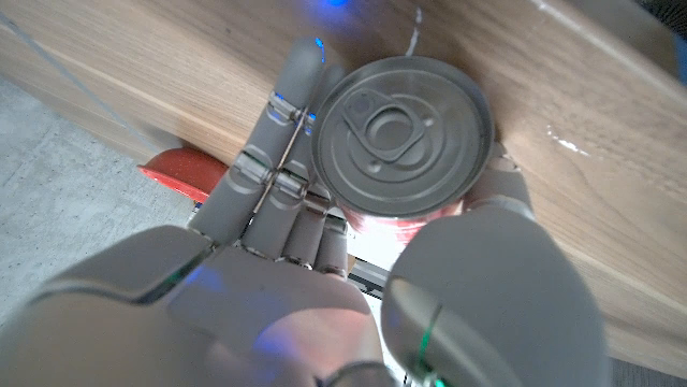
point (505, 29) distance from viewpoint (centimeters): 8.3
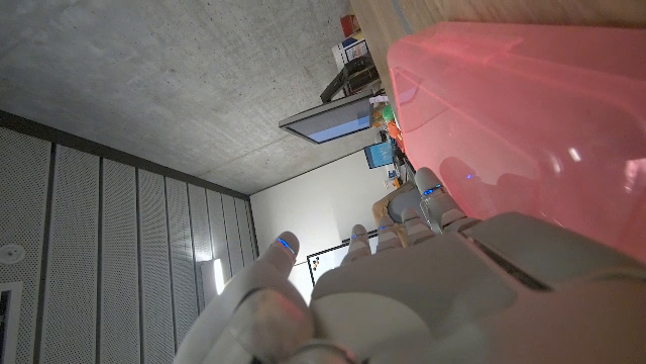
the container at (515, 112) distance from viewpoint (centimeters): 8.3
